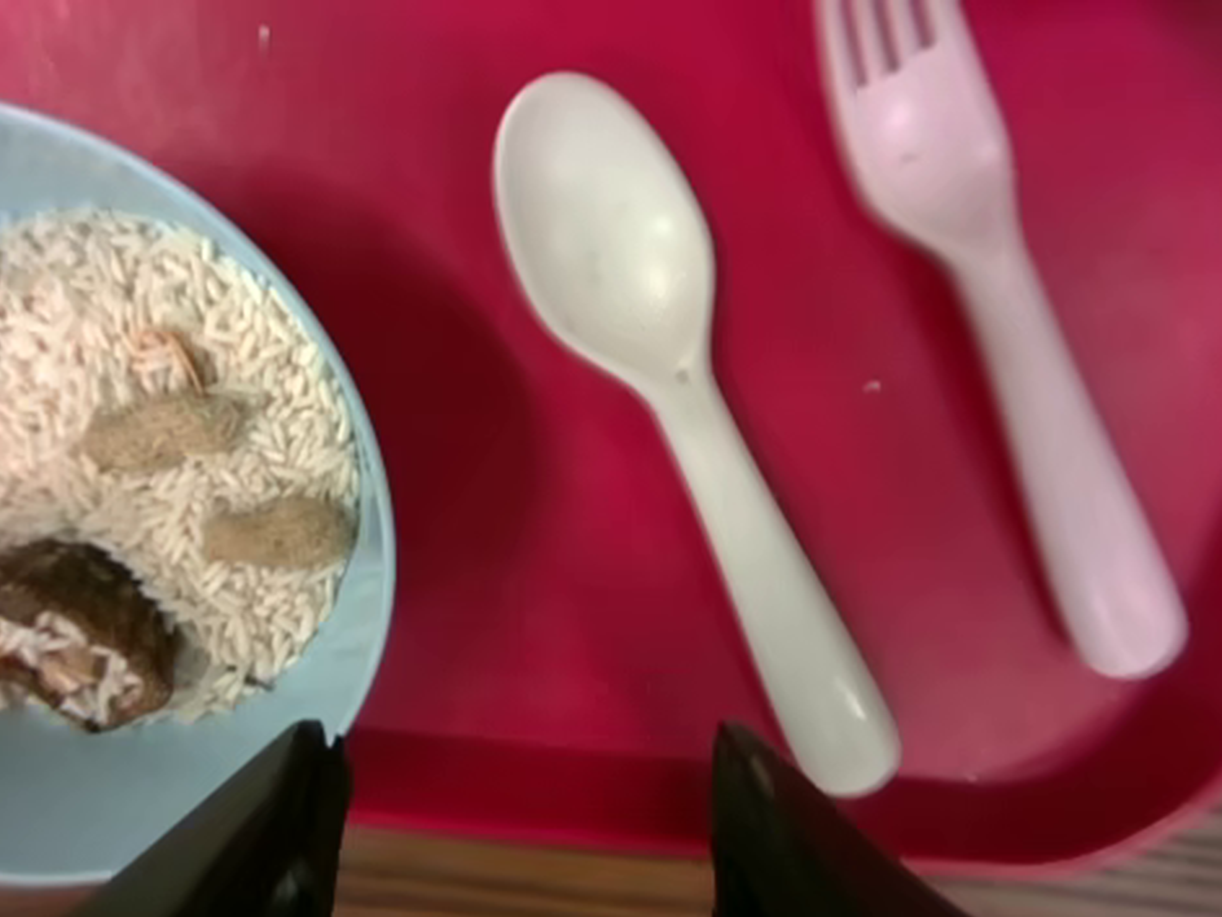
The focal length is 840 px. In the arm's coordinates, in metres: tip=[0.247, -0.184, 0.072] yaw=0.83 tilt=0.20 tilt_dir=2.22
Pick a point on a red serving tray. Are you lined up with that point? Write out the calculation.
Red serving tray: pixel (314, 104)
Going straight down, the gripper lands at: (509, 540)
Error right in the image ≈ -0.035 m
Error up in the image ≈ 0.081 m
Image right, in the arm's axes = (cos(yaw), sin(yaw)) = (cos(0.83), sin(0.83)) = (0.675, 0.738)
Image up, in the arm's axes = (-sin(yaw), cos(yaw)) = (-0.738, 0.675)
Move = error right × image right + error up × image up = -0.035 × (0.675, 0.738) + 0.081 × (-0.738, 0.675) = (-0.083, 0.029) m
New position = tip + move = (0.247, -0.184) + (-0.083, 0.029) = (0.164, -0.155) m
Distance to move = √((-0.083)² + 0.029²) = 0.088 m
Lined up (within 0.02 m)? 0.088 ≥ 0.02, so no
